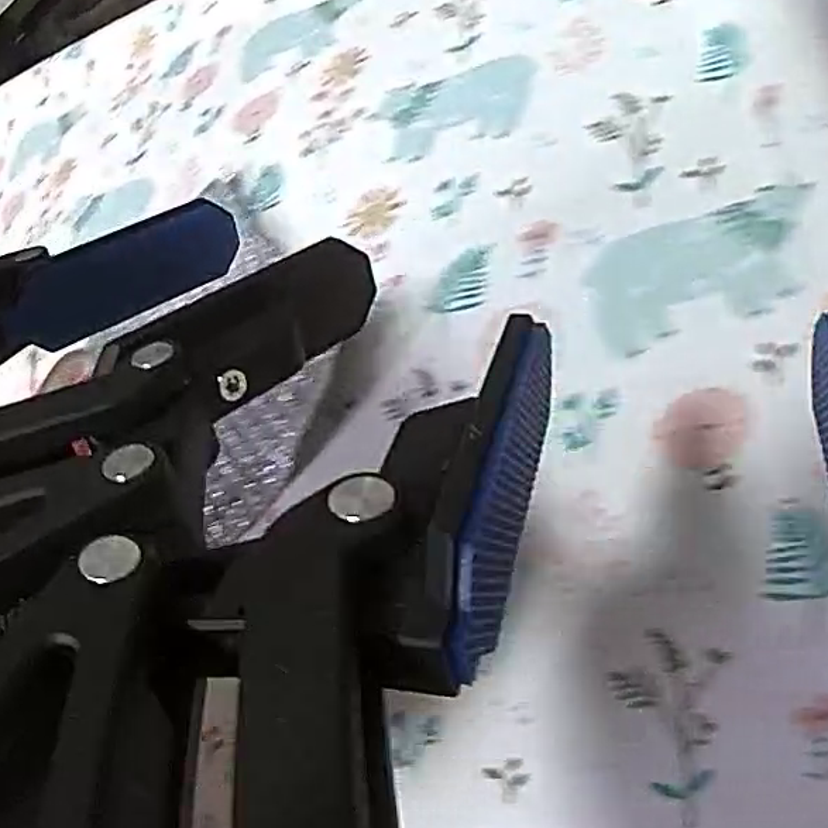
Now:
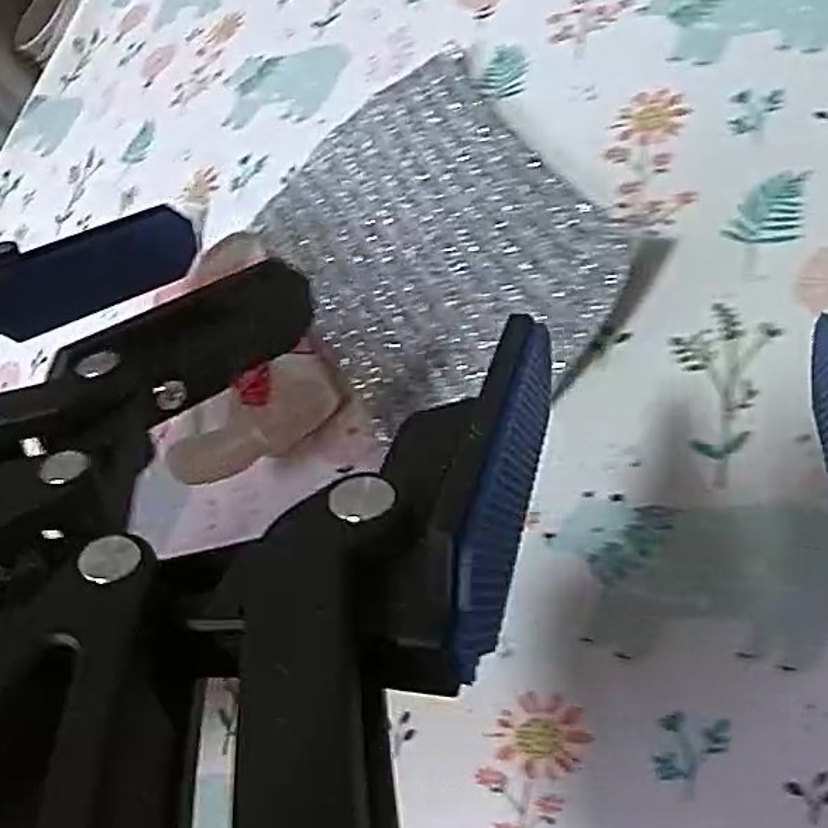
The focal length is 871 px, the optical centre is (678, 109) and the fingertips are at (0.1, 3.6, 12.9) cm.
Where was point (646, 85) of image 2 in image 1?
[371, 185]
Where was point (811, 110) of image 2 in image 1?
[496, 190]
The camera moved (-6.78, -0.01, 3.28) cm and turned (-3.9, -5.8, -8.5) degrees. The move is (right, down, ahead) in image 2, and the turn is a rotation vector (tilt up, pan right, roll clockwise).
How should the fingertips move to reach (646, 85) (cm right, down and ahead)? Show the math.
Same point in image 1: (371, 185)
Lens distortion: too large to triangulate
Depth by eye ≈ 26.2 cm
Right of the camera = (x - centre x) × depth / focal length = (646 - 678) × 26.2 / 871 = -1.0 cm
Down from the camera = (y - centre y) × depth / focal length = (85 - 109) × 26.2 / 871 = -0.7 cm
Offset = (right, down, depth) - fingertips = (-1.0, -0.7, 26.2) - (0.1, 3.6, 12.9) = (-1.1, -4.3, 13.3) cm
Between the fingers? no
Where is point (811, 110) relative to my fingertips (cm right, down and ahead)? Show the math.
Same point in image 1: (496, 190)
Lens distortion: small
Corrected for the turn = (496, 190) rotated by (3.9, 5.8, 8.5) degrees = (581, 109)
Parallax in x = 581 - 811 = -230 px
Pixels from centre = 581 - 678 = -97 px
Depth = (focal length × move right - pixels from centre × move ahead) / parallax = (871 × (-6.78) - (-97) × 3.28) / (-230) = (-5905.38 - (-318.16)) / (-230) = -5587.22 / (-230) = 24.3 cm
Right of the camera = (x - centre x) × depth / focal length = (811 - 678) × 24.3 / 871 = 3.7 cm
Down from the camera = (y - centre y) × depth / focal length = (110 - 109) × 24.3 / 871 = 0.0 cm
Offset = (right, down, depth) - fingertips = (3.7, 0.0, 24.3) - (0.1, 3.6, 12.9) = (3.6, -3.6, 11.4) cm
Between the fingers? no
